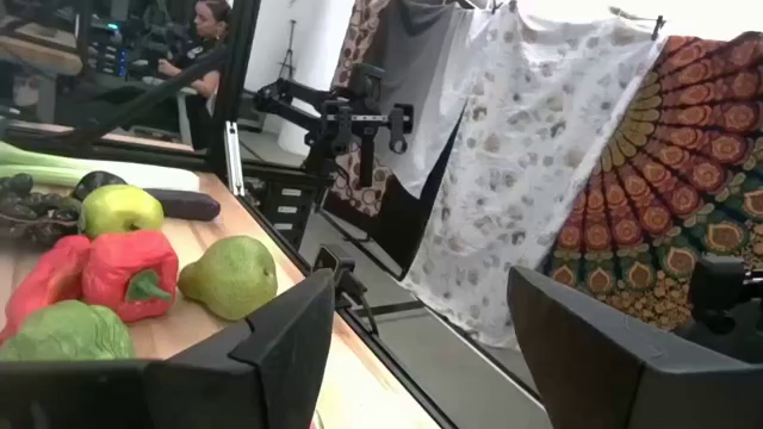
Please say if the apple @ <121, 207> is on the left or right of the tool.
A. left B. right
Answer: A.
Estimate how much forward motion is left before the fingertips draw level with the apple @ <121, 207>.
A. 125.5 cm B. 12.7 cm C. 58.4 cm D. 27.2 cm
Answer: D.
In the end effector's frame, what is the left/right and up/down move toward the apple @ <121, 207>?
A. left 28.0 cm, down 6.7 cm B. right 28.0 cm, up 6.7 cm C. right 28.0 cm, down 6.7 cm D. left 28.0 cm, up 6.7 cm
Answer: A.
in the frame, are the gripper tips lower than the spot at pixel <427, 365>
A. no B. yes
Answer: A.
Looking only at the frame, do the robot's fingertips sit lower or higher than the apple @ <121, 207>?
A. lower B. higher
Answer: A.
